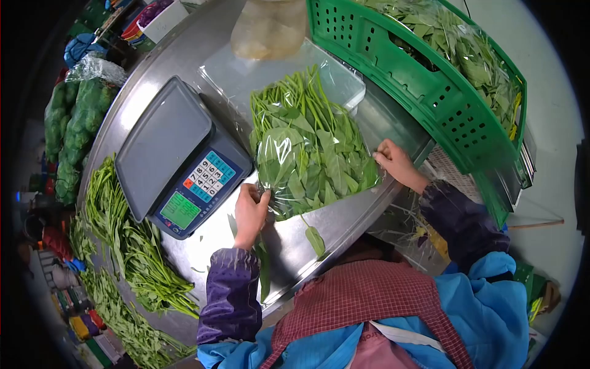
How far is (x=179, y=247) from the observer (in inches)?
18.67

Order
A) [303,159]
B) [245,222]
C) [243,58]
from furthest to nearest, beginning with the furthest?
[243,58] > [303,159] > [245,222]

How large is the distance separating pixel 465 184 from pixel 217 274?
1.148 meters

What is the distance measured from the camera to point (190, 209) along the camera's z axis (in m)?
0.422

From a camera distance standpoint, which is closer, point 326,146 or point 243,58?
point 326,146

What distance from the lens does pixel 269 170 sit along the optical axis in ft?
1.389

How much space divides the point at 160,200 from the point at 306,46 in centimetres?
59.1

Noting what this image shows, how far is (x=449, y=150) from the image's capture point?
14.83 inches

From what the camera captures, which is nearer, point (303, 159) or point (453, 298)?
point (453, 298)

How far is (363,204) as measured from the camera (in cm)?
45.1

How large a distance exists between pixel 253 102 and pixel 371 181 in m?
0.344

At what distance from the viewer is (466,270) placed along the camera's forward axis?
214mm

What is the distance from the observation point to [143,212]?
1.144 feet

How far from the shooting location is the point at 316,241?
443mm

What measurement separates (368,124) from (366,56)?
11.91 inches

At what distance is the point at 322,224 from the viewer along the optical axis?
45.6cm

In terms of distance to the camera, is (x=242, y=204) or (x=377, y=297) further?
(x=242, y=204)

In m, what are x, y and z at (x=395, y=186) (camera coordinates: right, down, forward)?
(0.233, -0.005, 0.424)

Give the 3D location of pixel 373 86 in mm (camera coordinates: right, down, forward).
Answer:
(205, -285, 452)

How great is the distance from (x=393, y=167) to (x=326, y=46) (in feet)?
1.319

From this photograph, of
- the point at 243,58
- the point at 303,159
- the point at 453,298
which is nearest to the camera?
the point at 453,298

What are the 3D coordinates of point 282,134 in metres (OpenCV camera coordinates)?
(-0.040, -0.116, 0.396)

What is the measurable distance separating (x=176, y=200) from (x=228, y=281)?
0.248m
